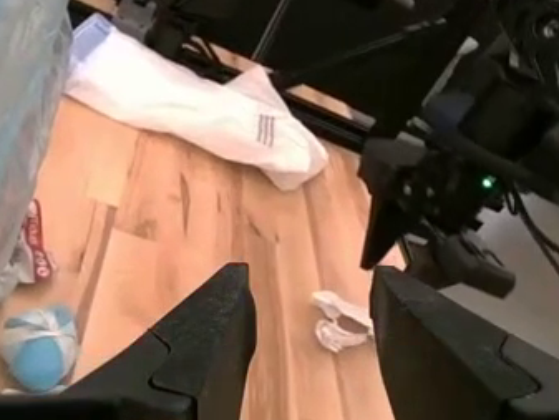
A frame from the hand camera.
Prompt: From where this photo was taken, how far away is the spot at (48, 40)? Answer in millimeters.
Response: ~172 mm

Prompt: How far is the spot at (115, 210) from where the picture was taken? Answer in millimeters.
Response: ~502 mm

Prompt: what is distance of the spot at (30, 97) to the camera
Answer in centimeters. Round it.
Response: ~17 cm

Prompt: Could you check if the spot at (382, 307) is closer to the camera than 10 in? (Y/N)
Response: Y

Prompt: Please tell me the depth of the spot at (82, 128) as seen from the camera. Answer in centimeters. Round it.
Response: ~57 cm

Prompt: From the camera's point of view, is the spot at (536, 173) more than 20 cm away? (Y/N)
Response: Y

